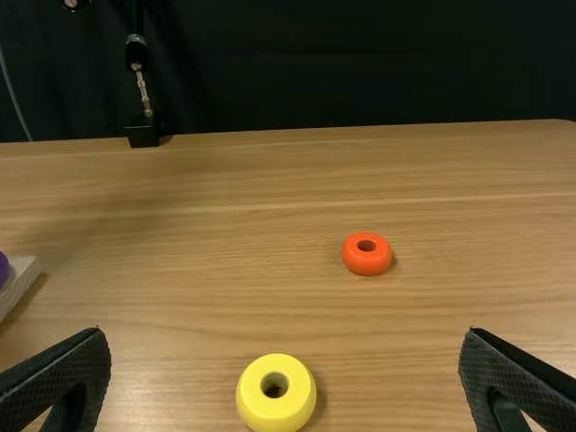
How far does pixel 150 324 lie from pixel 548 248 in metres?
0.36

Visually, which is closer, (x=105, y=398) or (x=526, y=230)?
(x=105, y=398)

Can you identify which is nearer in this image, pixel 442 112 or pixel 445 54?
pixel 445 54

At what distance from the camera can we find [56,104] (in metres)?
0.71

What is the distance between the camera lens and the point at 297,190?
44.9cm

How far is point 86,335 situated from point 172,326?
0.21 metres

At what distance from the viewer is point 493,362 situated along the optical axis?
0.08 m

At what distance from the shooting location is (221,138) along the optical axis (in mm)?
588

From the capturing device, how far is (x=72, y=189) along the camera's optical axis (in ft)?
1.55

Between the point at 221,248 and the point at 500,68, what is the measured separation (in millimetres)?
614

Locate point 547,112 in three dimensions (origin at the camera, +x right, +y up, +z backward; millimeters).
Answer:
(495, 198, -697)

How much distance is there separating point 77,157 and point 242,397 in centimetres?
49.3

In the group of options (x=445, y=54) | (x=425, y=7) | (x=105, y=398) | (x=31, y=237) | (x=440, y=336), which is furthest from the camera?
(x=445, y=54)

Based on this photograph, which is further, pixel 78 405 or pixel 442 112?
pixel 442 112

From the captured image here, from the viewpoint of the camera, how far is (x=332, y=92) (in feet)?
2.26

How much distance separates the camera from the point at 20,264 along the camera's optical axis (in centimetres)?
32.2

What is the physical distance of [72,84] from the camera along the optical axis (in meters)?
0.69

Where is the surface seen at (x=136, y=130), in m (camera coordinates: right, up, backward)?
(-0.236, 0.133, -0.561)

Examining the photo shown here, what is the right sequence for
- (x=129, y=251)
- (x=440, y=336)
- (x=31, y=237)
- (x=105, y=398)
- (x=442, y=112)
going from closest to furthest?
(x=105, y=398) < (x=440, y=336) < (x=129, y=251) < (x=31, y=237) < (x=442, y=112)

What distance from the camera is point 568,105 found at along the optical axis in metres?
0.69

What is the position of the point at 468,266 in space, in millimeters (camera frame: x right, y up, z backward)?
(162, -46, -329)

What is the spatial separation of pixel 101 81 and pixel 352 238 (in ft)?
1.98

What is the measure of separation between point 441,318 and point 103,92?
0.70 metres
